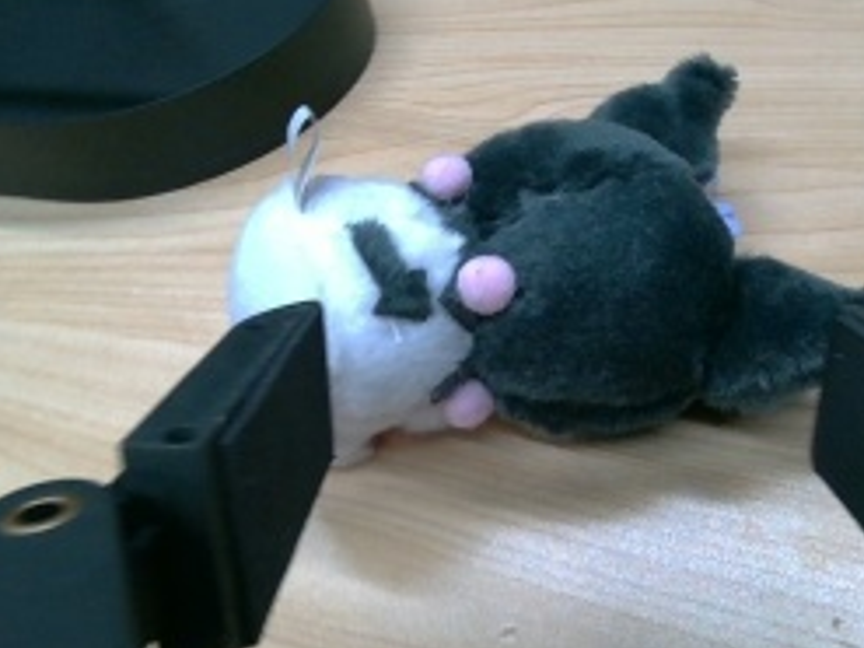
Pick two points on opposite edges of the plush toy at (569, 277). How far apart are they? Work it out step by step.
Physical size ≈ 6.4 cm
Opposite edges: (522, 128), (619, 431)
Size in pixels = sqrt((619 - 522)^2 + (431 - 128)^2) = 318 px
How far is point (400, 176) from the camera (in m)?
0.23
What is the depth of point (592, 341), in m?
0.14
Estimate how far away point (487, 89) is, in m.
0.25
